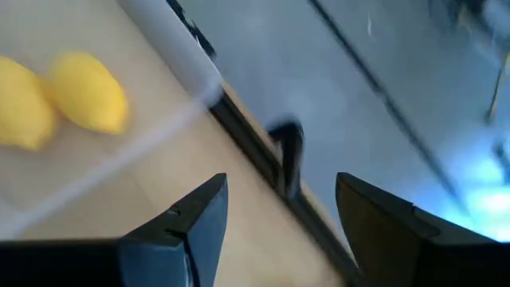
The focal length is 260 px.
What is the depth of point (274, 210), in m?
0.274
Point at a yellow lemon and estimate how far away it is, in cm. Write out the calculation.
Position in the image: (88, 95)
Edges: (66, 116), (111, 75)
Size in the image = sqrt((111 - 66)**2 + (116 - 75)**2) = 61 px
Real size ~ 4.4 cm
Depth = focal length * real size / size in the image = 260 * 4.4 / 61 = 18.8 cm
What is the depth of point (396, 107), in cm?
162.3
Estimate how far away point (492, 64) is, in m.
2.118
